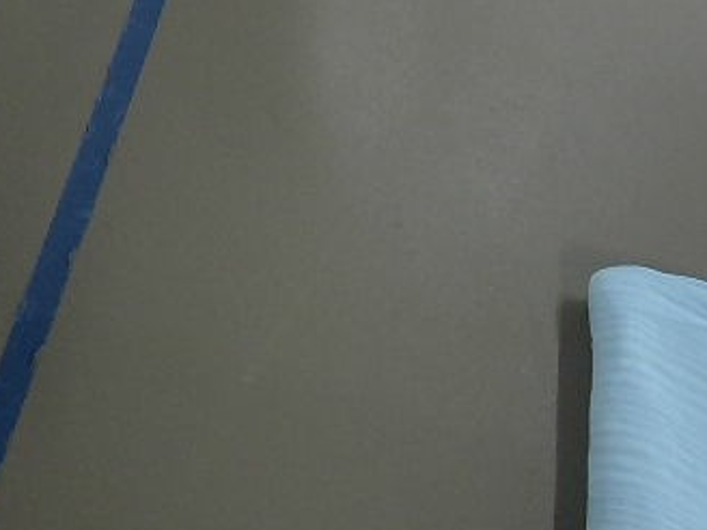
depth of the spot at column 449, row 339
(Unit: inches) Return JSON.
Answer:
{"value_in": 13.6}
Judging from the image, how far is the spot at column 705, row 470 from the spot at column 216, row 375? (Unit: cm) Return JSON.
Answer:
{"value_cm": 18.5}
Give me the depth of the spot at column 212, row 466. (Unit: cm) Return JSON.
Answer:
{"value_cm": 29.9}
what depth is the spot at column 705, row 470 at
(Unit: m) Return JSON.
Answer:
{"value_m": 0.366}
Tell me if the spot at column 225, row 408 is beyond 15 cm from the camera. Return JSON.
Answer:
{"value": true}
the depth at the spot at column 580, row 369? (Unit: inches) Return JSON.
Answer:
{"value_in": 14.3}
